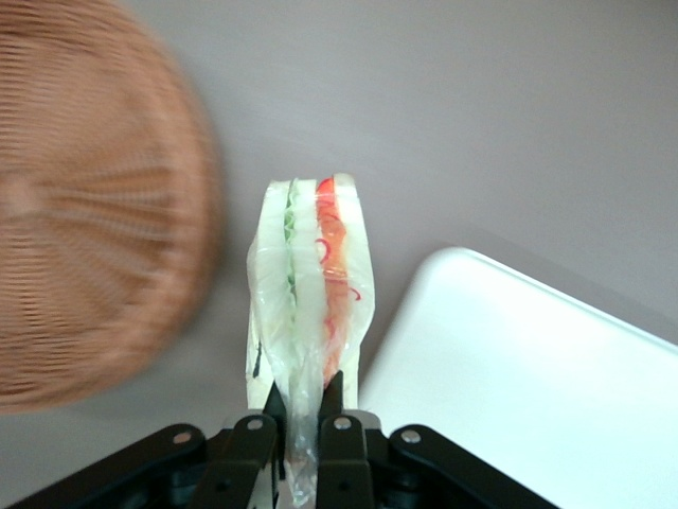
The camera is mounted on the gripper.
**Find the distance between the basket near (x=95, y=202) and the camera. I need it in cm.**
~30.2 cm

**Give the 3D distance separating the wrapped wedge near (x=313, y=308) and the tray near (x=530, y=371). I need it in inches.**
~11.3 in

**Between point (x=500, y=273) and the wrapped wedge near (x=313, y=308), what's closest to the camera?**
the wrapped wedge near (x=313, y=308)

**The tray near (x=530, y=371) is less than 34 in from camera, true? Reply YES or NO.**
YES

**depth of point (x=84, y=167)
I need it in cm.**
~29.8 cm

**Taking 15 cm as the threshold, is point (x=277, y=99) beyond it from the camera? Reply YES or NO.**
YES

